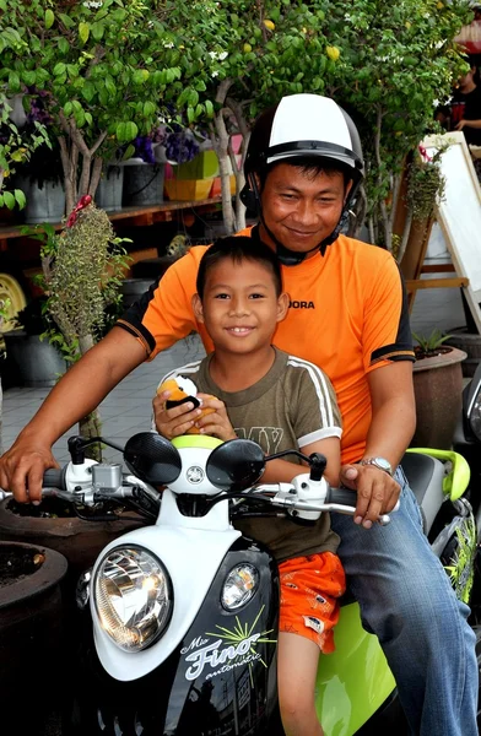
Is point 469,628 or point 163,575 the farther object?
point 469,628

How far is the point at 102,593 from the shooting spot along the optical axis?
2.13 meters

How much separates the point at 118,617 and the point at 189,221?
9328 millimetres

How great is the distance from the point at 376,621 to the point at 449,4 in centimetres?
568

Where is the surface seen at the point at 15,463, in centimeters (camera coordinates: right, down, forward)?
(-51, 22, 249)

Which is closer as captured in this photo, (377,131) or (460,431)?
(460,431)

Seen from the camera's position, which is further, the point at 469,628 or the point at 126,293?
the point at 126,293

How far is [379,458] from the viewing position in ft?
8.00

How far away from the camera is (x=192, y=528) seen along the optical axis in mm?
2242

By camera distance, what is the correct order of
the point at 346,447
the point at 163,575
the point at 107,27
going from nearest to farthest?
1. the point at 163,575
2. the point at 346,447
3. the point at 107,27

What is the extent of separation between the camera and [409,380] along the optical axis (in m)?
2.88

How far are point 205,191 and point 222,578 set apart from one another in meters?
8.55

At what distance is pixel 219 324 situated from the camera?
2615mm

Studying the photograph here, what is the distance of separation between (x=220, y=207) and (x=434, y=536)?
7807 millimetres

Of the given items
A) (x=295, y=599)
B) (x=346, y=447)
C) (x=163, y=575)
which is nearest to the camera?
(x=163, y=575)

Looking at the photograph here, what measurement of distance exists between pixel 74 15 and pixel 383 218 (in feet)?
13.5

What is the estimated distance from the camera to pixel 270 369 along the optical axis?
8.87 feet

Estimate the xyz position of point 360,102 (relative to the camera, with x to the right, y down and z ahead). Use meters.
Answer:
(0.72, -1.60, 6.59)

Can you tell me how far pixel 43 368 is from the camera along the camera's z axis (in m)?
7.98

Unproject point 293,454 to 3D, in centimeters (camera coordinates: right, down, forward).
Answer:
(12, 19, 245)

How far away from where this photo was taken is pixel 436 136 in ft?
27.7

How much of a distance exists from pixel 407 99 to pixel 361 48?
1.36 feet

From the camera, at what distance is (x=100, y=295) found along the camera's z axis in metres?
4.64
